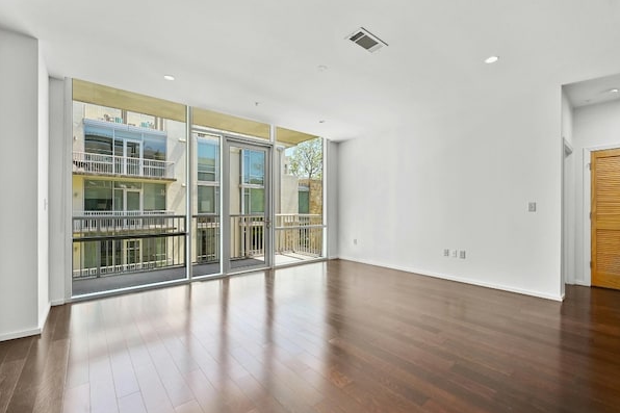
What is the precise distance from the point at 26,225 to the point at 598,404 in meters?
4.46

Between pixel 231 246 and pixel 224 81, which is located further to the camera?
pixel 231 246

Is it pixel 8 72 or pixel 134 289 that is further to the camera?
pixel 134 289

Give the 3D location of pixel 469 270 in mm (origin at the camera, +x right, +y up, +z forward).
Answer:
(2466, -1002, 4477)

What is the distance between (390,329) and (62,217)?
3923 mm

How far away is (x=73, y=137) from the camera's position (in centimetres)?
356

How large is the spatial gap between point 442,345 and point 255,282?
9.35 feet

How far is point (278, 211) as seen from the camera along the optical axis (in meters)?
5.71

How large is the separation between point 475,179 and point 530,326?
2288 millimetres

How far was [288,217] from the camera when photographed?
600 centimetres

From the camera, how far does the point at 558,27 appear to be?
2.47 m

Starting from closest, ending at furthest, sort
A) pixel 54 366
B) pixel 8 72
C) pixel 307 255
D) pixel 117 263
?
pixel 54 366
pixel 8 72
pixel 117 263
pixel 307 255

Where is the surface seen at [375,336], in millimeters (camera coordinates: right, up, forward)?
(586, -1177, 2592)

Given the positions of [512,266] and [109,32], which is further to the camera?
[512,266]

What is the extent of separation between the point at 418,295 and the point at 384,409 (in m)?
2.41

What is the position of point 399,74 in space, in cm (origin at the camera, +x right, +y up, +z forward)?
(103, 151, 334)

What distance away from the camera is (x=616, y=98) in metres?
4.08

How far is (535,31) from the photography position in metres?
2.54

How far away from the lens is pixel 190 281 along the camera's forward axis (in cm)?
441

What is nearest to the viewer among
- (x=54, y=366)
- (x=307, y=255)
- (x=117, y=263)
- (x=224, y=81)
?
(x=54, y=366)

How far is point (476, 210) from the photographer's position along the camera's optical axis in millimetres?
4416

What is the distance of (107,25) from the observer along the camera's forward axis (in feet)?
7.98

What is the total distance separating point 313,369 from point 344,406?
1.38ft
